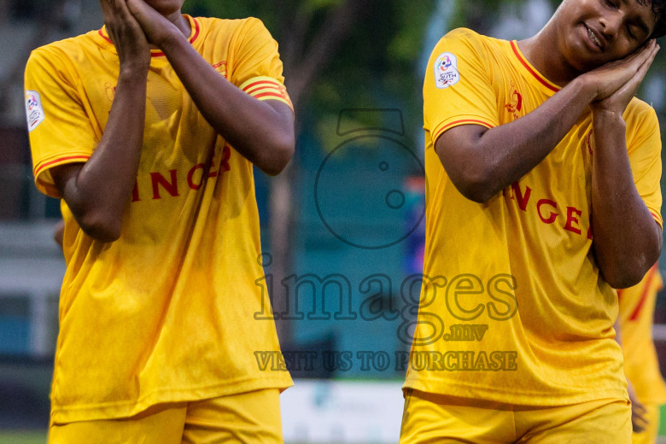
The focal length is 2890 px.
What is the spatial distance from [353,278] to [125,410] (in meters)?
48.1

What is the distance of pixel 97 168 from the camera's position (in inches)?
268

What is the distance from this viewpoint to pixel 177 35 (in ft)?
22.3

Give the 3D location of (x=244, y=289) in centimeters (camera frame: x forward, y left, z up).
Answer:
(708, 22, -16)

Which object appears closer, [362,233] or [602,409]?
[602,409]

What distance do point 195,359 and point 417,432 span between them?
2.35ft

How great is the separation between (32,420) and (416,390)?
127 ft

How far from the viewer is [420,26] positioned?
160 feet

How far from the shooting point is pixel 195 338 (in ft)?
22.7

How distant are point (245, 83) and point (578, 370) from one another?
3.64 ft

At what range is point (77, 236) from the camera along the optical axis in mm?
7345

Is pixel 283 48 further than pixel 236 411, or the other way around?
pixel 283 48

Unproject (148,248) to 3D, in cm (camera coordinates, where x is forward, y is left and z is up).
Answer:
(702, 45, -6)

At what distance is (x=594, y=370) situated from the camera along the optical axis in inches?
289

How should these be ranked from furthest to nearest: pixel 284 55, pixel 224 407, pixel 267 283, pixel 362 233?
pixel 362 233 → pixel 284 55 → pixel 267 283 → pixel 224 407

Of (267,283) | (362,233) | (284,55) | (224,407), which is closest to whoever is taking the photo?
(224,407)

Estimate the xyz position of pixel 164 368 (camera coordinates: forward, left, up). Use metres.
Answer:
(6.88, 0.40, -0.35)

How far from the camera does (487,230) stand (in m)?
7.29

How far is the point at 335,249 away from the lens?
65320 millimetres

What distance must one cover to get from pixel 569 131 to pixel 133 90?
3.85ft

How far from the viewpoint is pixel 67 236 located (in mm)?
7600

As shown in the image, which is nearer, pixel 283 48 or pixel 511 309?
pixel 511 309

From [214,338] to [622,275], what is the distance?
1143 millimetres
